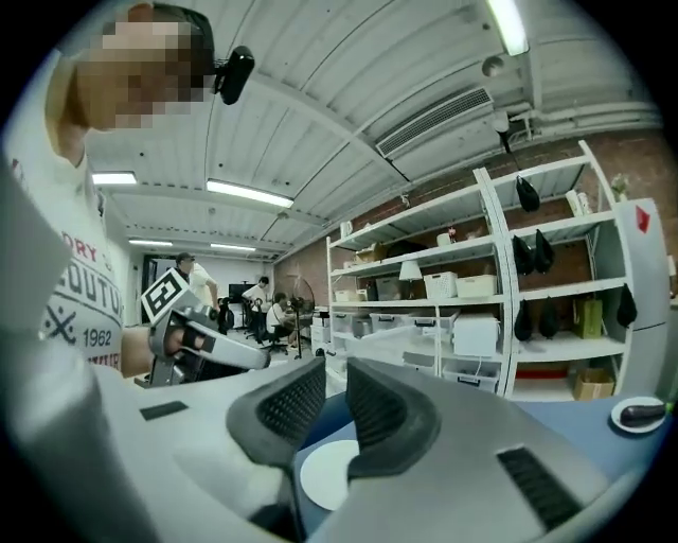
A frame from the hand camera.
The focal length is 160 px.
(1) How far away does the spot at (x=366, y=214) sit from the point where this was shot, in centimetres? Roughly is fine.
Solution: 258 centimetres
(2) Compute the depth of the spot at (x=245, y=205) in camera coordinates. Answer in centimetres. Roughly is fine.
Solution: 236 centimetres
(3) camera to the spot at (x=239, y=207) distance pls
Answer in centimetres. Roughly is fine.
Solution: 231 centimetres
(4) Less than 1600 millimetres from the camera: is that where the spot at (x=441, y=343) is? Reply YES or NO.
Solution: YES
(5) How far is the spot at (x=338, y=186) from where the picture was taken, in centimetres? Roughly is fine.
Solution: 237 centimetres
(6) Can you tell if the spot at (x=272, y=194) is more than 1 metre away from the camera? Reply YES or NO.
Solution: YES
